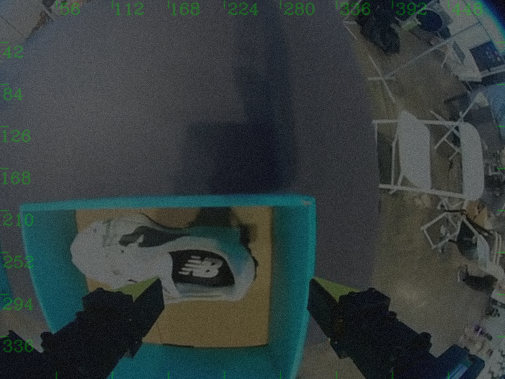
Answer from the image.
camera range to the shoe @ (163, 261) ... 19.2 centimetres.
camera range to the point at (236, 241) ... 25.8 centimetres.
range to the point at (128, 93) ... 29.0 centimetres.
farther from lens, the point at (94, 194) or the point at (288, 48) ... The point at (288, 48).
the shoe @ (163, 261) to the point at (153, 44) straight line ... 40.1 centimetres.
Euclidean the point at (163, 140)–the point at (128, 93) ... 12.7 centimetres.
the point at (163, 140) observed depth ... 30.1 centimetres.
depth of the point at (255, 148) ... 32.6 centimetres.
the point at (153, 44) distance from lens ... 29.7 centimetres.
